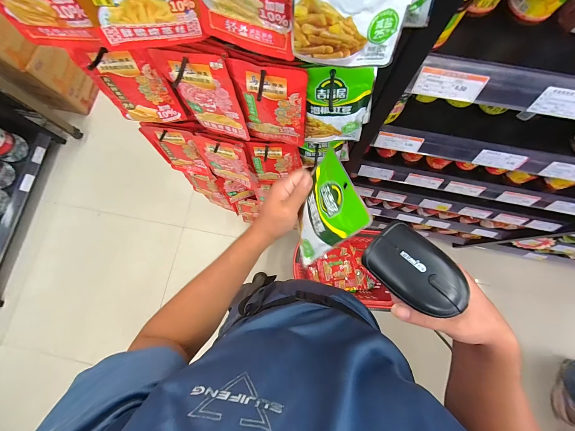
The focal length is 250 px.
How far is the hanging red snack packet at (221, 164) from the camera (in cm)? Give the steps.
Opposite edges: (194, 134), (255, 187)
Real span ≈ 18.5 cm
Span in pixels = √((255 − 194)² + (187 − 134)²) = 81 px
Depth = focal length × real span ÷ span in pixels = 250 × 18.5 ÷ 81 = 57.1 cm
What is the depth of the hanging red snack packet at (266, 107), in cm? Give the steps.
Opposite edges: (227, 57), (301, 145)
Real span ≈ 18.4 cm
Span in pixels = √((301 − 227)² + (145 − 57)²) = 115 px
Depth = focal length × real span ÷ span in pixels = 250 × 18.4 ÷ 115 = 40.0 cm
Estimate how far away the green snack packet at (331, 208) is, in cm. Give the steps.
Opposite edges: (301, 262), (372, 216)
Real span ≈ 11.6 cm
Span in pixels = √((372 − 301)² + (262 − 216)²) = 85 px
Depth = focal length × real span ÷ span in pixels = 250 × 11.6 ÷ 85 = 34.1 cm
